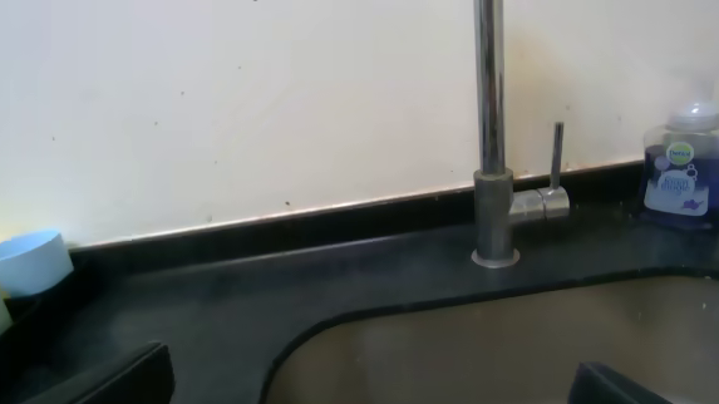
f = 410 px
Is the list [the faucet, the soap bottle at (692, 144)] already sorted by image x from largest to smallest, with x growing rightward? No.
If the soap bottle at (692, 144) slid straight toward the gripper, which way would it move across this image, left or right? Left.
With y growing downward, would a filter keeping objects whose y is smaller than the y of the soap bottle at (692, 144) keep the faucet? No.
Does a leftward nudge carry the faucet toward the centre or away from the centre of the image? Toward the centre.
